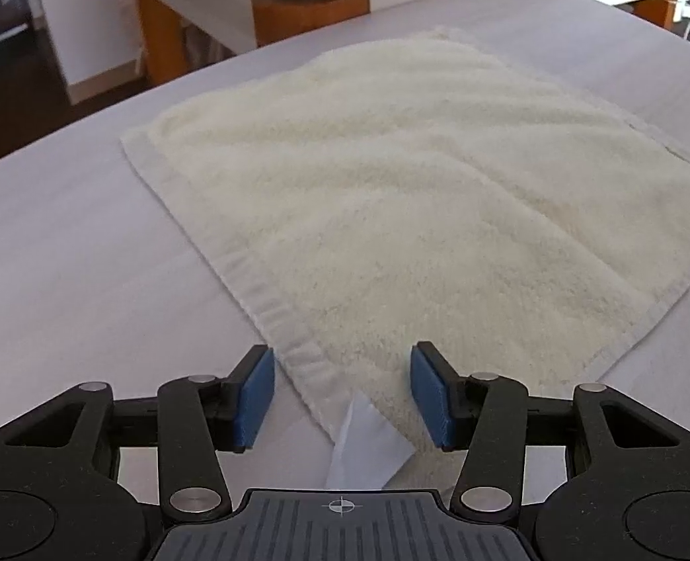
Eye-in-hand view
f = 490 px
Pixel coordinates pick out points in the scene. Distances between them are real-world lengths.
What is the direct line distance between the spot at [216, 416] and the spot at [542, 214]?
18 cm
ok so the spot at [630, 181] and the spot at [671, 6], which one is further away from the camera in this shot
The spot at [671, 6]
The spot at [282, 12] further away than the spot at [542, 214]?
Yep
